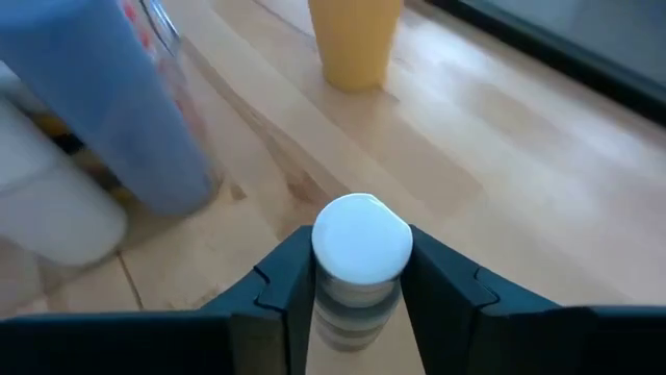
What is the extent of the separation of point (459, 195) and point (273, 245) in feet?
0.42

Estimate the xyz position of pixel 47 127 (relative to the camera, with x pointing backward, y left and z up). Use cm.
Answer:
(-17.0, 14.6, 3.0)

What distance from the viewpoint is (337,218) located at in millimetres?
91

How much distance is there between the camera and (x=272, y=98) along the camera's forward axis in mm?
287

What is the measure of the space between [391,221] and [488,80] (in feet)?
0.82

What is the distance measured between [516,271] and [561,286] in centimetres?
2.4

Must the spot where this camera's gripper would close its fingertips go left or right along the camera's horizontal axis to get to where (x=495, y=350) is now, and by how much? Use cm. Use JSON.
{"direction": "right", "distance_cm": 1.7}

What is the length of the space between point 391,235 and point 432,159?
0.550ft

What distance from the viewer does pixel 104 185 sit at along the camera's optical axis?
0.21m

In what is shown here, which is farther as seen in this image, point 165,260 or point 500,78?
point 500,78

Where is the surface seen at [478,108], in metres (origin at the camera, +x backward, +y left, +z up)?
(-0.269, -0.118, 0.062)

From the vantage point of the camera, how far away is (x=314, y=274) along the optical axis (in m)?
0.09

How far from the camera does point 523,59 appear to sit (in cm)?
30.1

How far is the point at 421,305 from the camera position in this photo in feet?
0.28

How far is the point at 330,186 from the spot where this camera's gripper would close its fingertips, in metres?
0.13

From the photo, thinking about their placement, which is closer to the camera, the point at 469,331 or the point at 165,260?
the point at 469,331

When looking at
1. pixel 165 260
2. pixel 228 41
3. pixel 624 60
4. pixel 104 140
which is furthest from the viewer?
pixel 228 41

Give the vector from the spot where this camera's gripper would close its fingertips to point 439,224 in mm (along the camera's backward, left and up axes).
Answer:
(-104, -58, -6)

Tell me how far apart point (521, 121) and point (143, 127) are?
0.852ft

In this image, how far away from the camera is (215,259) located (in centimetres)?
20.7

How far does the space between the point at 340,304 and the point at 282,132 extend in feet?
0.61

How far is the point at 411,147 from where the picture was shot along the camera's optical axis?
0.820 ft

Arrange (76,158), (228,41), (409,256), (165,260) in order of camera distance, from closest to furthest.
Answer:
(409,256) < (76,158) < (165,260) < (228,41)

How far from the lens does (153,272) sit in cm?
20.4

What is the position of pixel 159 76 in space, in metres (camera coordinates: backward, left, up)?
(-0.163, 0.084, 0.053)

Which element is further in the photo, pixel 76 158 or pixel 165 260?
pixel 165 260

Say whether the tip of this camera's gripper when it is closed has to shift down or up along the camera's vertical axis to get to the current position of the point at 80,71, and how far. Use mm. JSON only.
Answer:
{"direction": "up", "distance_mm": 63}
